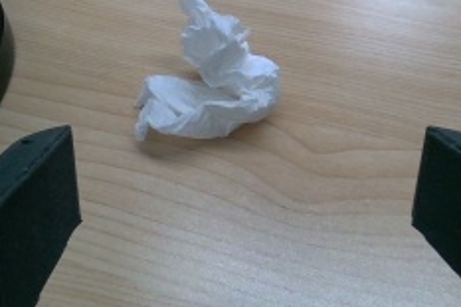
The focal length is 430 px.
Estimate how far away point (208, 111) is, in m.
0.173
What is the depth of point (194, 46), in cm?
18.3
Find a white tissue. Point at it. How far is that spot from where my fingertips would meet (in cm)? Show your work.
Where the fingertips would meet: pixel (241, 149), depth: about 11.2 cm
White tissue: pixel (190, 109), depth: about 18.4 cm
Ahead = object depth - fingertip depth = 18.4 - 11.2 = 7.2 cm
Right of the fingertips: about -1.6 cm
Down from the fingertips: about -1.3 cm
Distance = sqrt(ahead^2 + right^2 + down^2) = sqrt(7.2^2 + (-1.6)^2 + (-1.3)^2) = 7.5 cm
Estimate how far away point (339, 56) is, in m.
0.217
